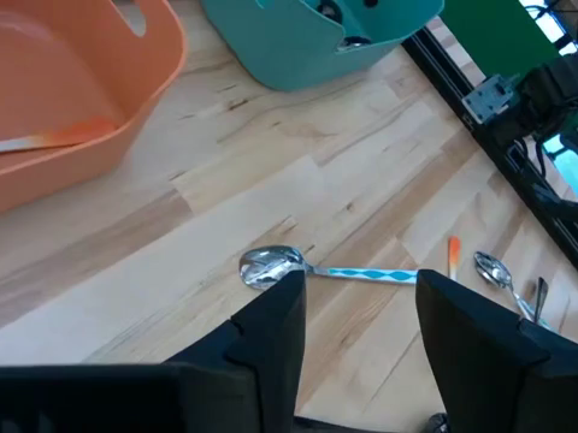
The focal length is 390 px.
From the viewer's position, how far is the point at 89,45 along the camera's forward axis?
321 millimetres

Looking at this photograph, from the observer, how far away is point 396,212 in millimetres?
450

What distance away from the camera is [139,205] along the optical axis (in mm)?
318

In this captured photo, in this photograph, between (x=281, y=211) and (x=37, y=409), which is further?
(x=281, y=211)

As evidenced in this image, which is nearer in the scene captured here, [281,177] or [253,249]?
[253,249]

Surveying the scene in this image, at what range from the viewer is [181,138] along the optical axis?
1.182 ft

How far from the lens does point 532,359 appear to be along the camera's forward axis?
0.185 ft

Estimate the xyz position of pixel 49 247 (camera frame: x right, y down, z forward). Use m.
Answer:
(-0.161, 0.021, 0.279)

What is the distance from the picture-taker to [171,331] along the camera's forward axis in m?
0.289

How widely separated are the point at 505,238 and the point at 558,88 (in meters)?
0.221

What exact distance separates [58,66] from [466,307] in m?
0.364

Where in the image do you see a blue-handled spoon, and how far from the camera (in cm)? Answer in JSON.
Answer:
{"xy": [329, 271], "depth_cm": 37.2}

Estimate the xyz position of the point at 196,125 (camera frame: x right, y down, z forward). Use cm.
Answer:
(-8.5, -8.5, 37.4)

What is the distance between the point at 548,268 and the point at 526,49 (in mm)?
1308

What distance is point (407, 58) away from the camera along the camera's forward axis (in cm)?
60.9

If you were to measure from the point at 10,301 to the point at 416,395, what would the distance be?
1.090 feet

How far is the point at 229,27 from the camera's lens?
1.333 feet

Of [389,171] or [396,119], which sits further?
[396,119]
